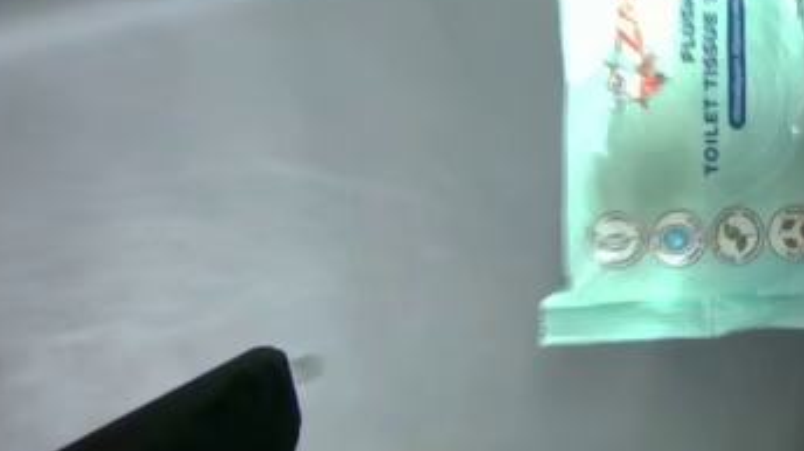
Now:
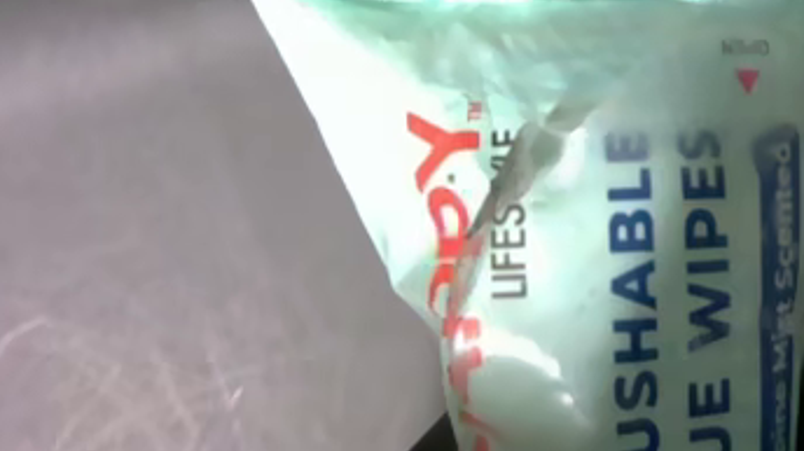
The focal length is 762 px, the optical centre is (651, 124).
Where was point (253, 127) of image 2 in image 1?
out of view
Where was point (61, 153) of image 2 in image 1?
[370, 3]
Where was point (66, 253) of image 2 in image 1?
[369, 48]
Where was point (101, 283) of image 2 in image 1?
[383, 62]
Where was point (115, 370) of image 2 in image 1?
[386, 102]
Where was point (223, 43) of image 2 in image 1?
out of view
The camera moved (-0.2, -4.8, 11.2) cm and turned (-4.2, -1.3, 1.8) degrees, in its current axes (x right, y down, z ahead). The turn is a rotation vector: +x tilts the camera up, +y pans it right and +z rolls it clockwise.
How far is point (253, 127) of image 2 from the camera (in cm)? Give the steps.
Match in image 1: out of view, so can't triangulate
Estimated depth ≈ 9.2 cm
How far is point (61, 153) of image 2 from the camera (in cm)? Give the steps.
Match in image 1: (370, 3)
Lens distortion: too large to triangulate
Estimated depth ≈ 8.9 cm
